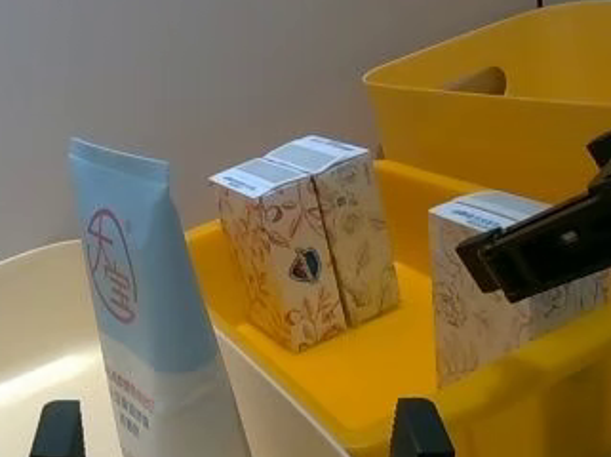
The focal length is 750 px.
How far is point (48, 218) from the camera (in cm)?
47.5
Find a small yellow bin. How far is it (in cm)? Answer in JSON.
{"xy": [501, 107], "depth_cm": 38.8}
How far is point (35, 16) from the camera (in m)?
0.436
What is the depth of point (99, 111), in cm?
46.7
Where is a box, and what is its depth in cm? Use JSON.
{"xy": [267, 198], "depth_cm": 38.9}
